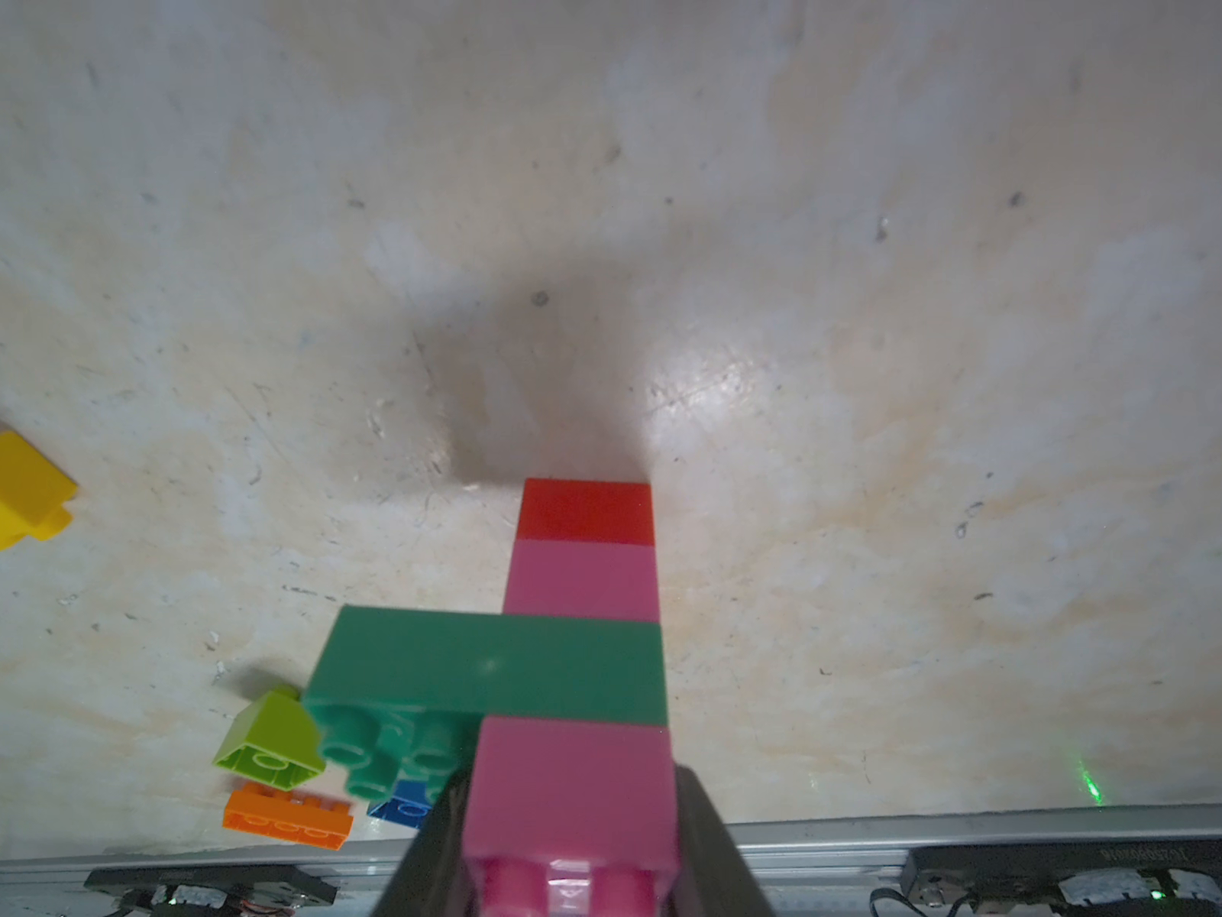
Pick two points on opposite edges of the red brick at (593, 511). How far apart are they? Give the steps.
Real size ≈ 3.1 cm
Opposite edges: (522, 508), (652, 515)
Size in pixels = √((652 - 522)² + (515 - 508)²) = 130 px
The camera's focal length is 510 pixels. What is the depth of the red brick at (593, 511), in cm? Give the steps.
Depth = focal length × real size / size in pixels = 510 × 3.1 / 130 = 12.2 cm
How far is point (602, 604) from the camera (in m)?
0.096
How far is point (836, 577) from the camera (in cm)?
16.3
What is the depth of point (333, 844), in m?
0.293
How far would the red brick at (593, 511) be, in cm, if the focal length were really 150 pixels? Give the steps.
Depth = focal length × real size / size in pixels = 150 × 3.1 / 130 = 3.6 cm
